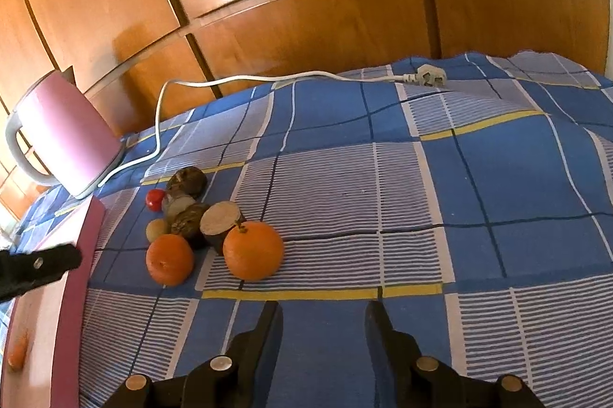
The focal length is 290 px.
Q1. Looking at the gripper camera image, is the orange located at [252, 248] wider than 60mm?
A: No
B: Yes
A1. A

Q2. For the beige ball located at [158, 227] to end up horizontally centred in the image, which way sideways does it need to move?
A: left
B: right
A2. B

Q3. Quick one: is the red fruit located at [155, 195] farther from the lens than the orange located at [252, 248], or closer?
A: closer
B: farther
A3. B

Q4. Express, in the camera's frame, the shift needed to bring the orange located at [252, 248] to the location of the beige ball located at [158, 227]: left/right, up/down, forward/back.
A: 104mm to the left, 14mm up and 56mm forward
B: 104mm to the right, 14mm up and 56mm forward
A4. A

